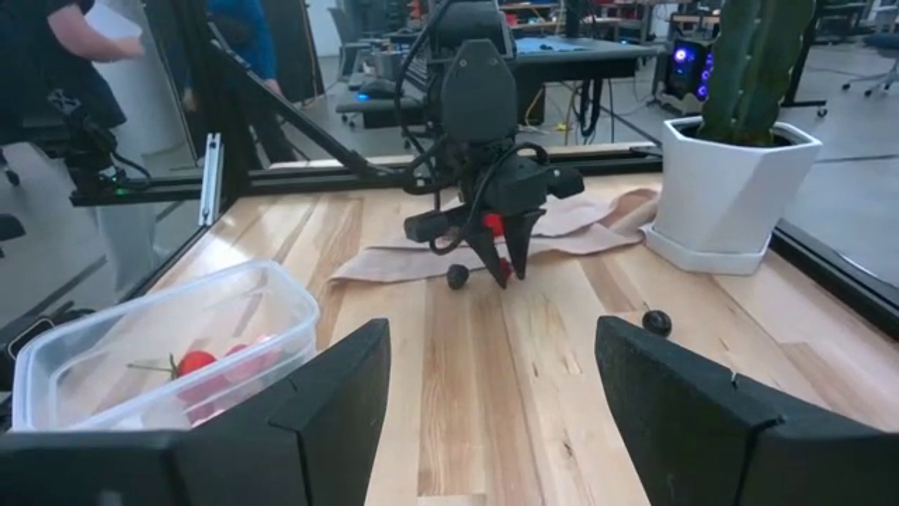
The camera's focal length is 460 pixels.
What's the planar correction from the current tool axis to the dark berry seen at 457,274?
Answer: 4 millimetres to the left and 136 millimetres down
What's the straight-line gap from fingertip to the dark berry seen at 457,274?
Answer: 381 millimetres
